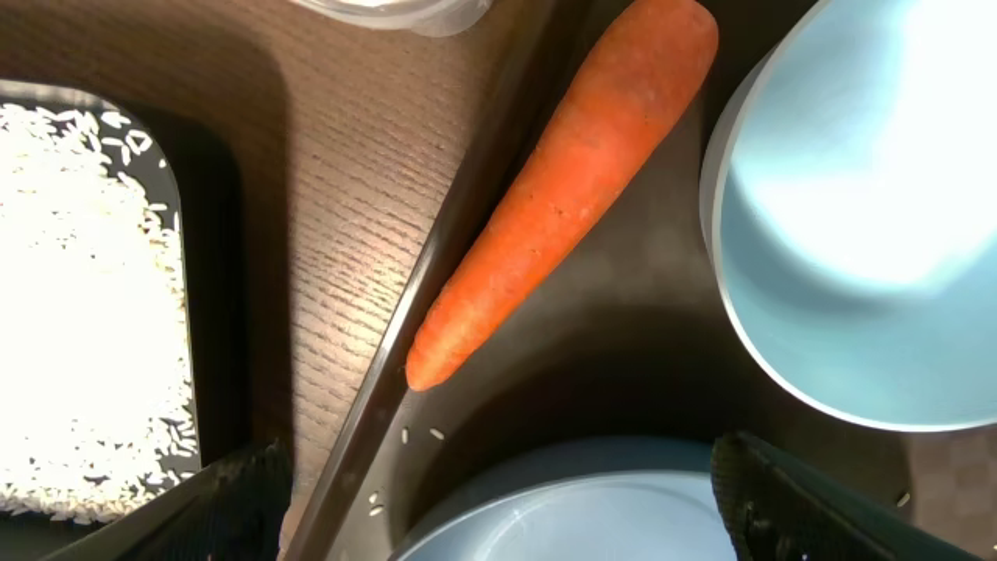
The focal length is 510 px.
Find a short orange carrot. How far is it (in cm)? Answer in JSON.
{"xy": [642, 75], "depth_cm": 12.5}
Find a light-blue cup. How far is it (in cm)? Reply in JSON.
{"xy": [849, 208], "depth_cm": 16.0}
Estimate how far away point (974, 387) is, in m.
0.137
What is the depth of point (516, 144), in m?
0.154
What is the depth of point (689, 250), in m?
0.168
